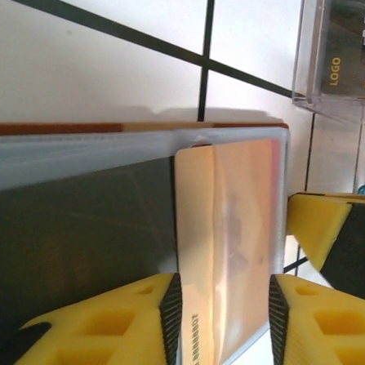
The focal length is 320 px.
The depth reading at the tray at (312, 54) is 175 millimetres.
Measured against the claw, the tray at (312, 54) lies right.
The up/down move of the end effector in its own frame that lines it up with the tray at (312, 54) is 51 millimetres up.
